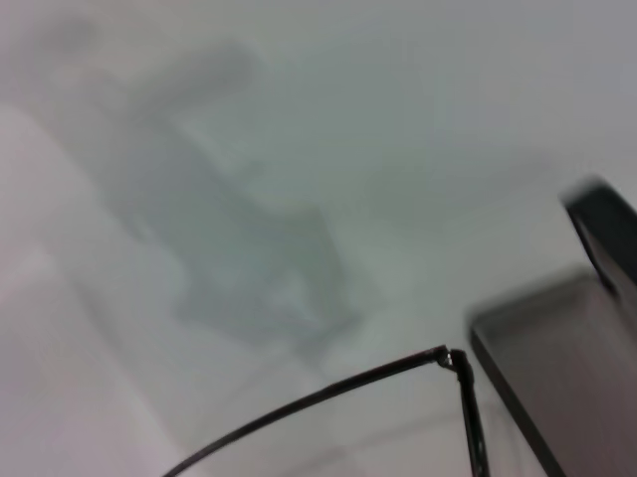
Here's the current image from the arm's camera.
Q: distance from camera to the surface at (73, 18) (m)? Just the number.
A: 0.488
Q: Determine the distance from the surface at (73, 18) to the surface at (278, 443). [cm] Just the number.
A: 38.9
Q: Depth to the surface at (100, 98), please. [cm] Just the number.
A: 42.6
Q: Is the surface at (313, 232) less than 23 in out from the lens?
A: Yes
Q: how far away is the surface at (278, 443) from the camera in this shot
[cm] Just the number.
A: 27.4
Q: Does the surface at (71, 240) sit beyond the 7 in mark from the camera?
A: Yes
